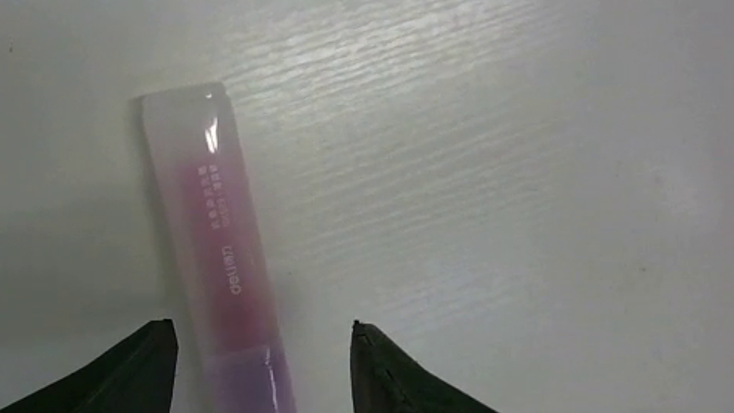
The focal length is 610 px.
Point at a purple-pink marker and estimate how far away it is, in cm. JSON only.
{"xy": [191, 131], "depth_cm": 16.1}
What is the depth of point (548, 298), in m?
0.202
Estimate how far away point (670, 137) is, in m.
0.194
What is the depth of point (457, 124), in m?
0.179
